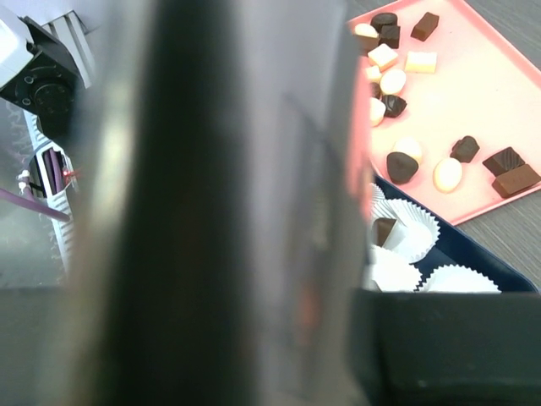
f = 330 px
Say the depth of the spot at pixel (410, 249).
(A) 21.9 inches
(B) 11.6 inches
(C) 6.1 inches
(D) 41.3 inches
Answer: B
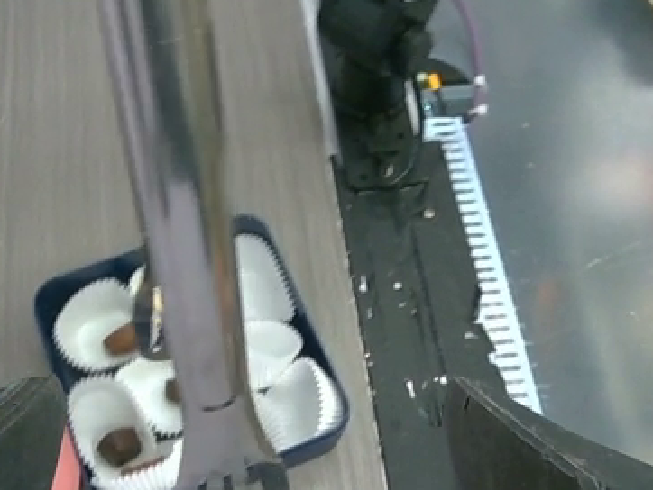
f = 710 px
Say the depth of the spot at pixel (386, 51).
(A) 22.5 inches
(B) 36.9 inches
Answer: A
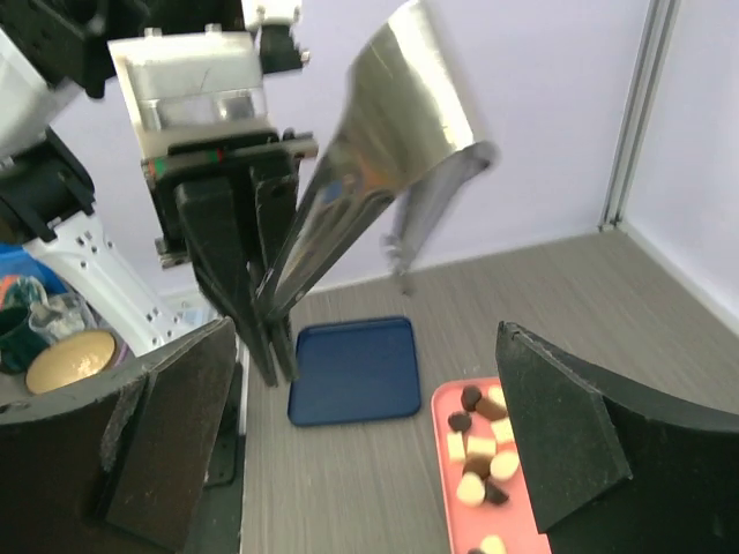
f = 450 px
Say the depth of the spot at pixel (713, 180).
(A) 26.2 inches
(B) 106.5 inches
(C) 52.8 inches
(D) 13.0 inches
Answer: A
